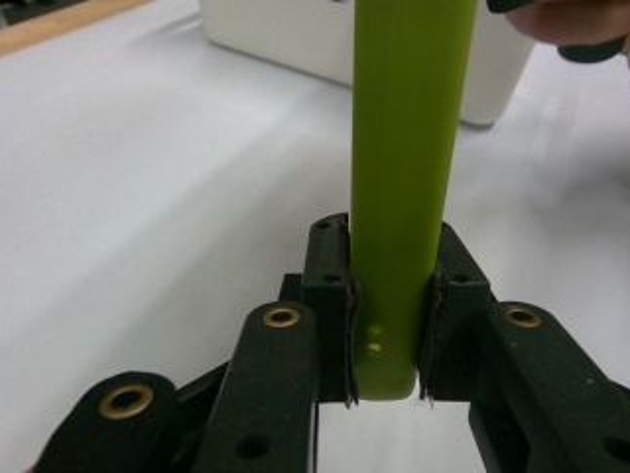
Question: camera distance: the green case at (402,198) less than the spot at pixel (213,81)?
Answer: Yes.

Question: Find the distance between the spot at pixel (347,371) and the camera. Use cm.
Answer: 8.5 cm.

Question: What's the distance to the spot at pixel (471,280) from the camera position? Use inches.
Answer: 3.0 in.

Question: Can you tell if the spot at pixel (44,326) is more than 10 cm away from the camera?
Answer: Yes.

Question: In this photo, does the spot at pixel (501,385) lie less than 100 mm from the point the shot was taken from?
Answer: Yes.

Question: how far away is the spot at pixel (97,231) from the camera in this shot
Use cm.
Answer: 22.5 cm.

